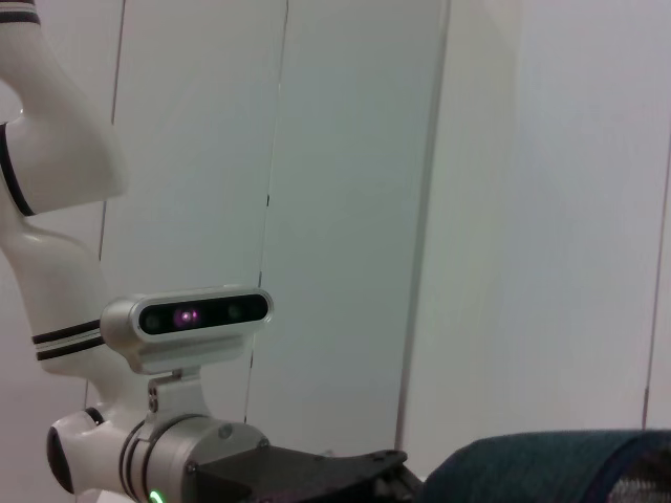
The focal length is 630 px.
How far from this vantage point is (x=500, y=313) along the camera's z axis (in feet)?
3.40

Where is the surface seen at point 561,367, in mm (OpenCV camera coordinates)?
(293, 152, 855)

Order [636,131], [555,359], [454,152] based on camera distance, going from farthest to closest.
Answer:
1. [454,152]
2. [555,359]
3. [636,131]

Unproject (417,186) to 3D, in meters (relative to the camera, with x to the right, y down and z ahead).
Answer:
(0.171, -0.155, 1.434)

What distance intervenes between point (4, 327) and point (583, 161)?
122.6cm

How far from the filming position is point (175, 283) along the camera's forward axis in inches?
55.58

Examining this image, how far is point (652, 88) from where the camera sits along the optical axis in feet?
2.37

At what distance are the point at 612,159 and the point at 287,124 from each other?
79.2 centimetres

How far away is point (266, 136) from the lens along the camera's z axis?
1407 millimetres

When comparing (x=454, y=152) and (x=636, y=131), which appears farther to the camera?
(x=454, y=152)

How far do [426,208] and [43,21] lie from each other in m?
0.92

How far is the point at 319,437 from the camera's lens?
1.46m

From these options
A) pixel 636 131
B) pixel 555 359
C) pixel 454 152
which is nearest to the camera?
pixel 636 131

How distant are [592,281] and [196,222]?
34.68 inches

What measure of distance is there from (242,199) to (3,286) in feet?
1.80

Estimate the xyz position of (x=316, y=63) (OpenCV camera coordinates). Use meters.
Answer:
(-0.058, -0.424, 1.410)

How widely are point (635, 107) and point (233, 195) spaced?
881 mm

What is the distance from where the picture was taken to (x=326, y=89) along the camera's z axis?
4.638 ft

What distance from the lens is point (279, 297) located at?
142.4 centimetres

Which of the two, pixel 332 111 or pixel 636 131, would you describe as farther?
pixel 332 111

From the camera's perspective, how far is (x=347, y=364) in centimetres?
144.5

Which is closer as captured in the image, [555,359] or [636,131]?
[636,131]

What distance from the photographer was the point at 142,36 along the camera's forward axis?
4.533ft
